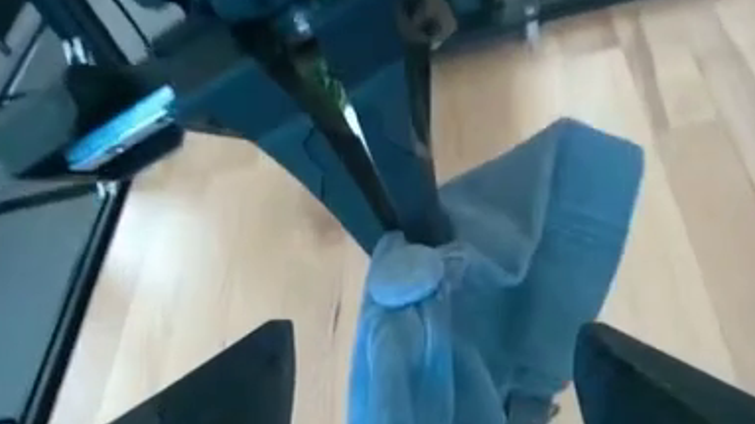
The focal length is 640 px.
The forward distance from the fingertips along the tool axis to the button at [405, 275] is 0.049 m.
